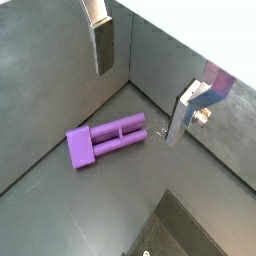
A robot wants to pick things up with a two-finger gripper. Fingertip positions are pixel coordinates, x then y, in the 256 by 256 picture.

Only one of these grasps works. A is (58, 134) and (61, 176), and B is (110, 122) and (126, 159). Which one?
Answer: B

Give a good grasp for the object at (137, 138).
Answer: [[105, 169], [108, 120]]

